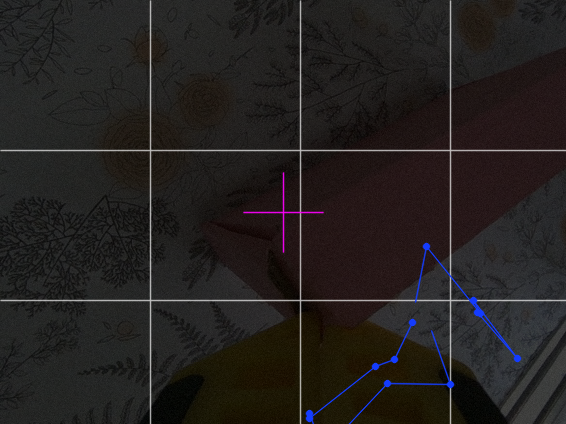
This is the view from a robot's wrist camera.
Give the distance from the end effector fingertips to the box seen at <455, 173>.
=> 0.059 metres
